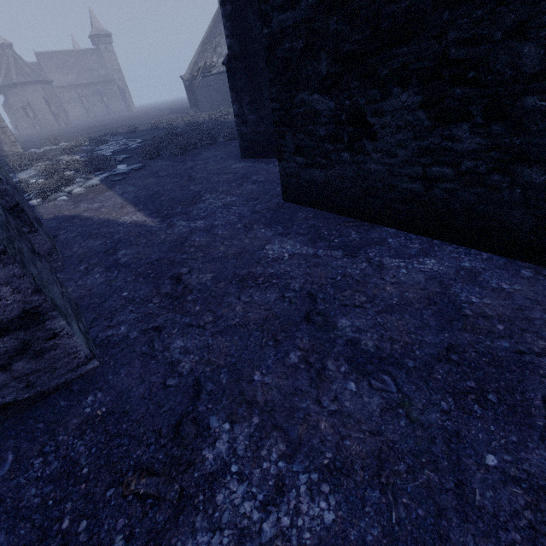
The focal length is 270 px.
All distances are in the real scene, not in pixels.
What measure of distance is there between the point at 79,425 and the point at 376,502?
1.90 m

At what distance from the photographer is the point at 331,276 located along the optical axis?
2799 mm

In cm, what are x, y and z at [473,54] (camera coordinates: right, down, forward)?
(156, -169, 211)

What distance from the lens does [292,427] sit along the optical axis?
166 centimetres

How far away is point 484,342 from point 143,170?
9.30m

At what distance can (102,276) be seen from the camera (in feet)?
11.4

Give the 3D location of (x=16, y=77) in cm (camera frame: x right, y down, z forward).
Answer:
(-4255, -3250, 4531)

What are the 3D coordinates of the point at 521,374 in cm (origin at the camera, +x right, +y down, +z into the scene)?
(156, 64, 172)

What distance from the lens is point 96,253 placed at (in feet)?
13.3

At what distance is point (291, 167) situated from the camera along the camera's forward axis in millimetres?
4168

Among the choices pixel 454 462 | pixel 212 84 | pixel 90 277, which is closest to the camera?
pixel 454 462

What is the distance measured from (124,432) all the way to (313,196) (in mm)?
3579

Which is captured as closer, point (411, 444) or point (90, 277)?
point (411, 444)

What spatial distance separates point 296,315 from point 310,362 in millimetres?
504

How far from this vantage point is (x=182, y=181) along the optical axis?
673 centimetres

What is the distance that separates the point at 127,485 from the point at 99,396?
2.43ft

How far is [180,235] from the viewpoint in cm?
414

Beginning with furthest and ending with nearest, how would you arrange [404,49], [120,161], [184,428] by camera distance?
[120,161]
[404,49]
[184,428]

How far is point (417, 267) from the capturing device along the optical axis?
272 centimetres

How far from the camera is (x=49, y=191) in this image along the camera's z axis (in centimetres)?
702

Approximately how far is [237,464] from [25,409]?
1703mm

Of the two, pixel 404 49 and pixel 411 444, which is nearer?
pixel 411 444
